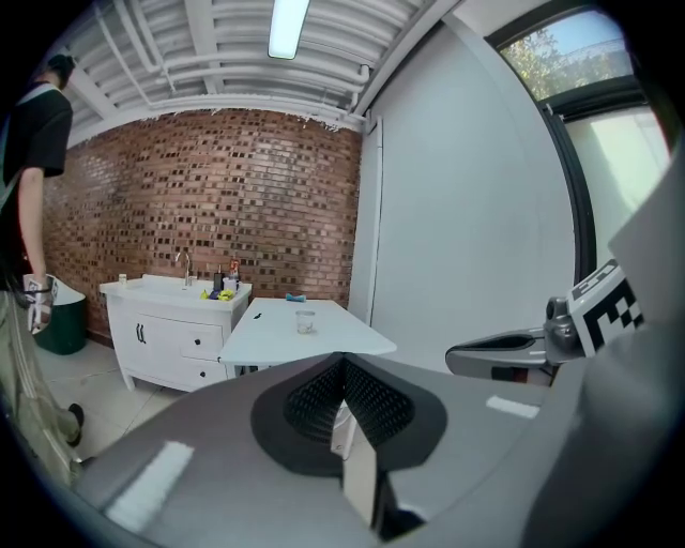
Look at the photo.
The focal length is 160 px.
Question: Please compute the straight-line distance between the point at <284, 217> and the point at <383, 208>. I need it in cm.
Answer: Measured in 3D, the distance from the point at <284, 217> to the point at <383, 208> is 76.7 centimetres.

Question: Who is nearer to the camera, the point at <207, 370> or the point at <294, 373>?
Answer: Checking the point at <207, 370> against the point at <294, 373>, the one with less depth is the point at <294, 373>.

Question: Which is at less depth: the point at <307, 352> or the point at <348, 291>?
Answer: Of the two, the point at <307, 352> and the point at <348, 291>, the one nearest the camera is the point at <307, 352>.

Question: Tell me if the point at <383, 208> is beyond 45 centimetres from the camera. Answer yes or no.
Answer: yes

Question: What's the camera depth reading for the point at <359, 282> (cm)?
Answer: The z-distance from the camera to the point at <359, 282> is 128.6 centimetres.

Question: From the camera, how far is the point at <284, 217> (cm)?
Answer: The point at <284, 217> has a depth from the camera of 121.3 centimetres.

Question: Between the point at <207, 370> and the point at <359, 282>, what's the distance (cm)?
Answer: The Euclidean distance from the point at <207, 370> to the point at <359, 282> measures 120.1 centimetres.

